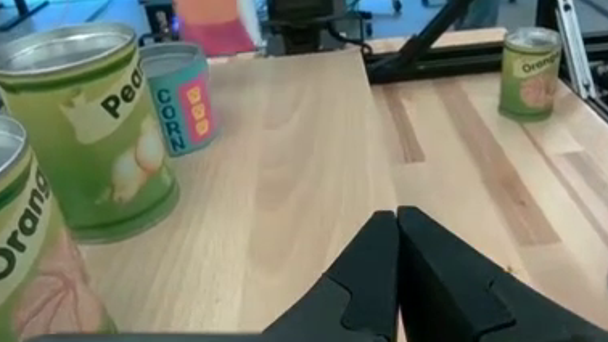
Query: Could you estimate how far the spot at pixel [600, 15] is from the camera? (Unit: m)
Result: Looks like 3.171 m.
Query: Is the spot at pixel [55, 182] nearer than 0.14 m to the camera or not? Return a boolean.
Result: False
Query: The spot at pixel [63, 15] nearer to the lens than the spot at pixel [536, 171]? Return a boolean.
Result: False
